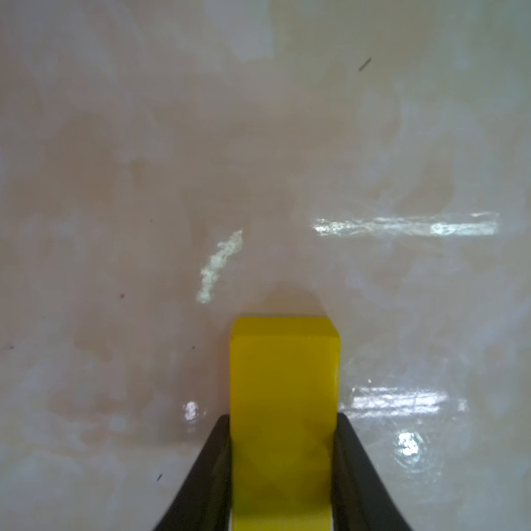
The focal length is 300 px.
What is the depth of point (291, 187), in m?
0.088
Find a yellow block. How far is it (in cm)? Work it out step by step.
Location: (285, 351)
Opposite edges: (230, 423), (335, 423)
Size in the image = 335 - 230 = 105 px
Physical size: about 2.9 cm
Depth = focal length * physical size / size in the image = 300 * 2.9 / 105 = 8.3 cm
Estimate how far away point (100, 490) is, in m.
0.102
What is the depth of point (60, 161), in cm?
8.6
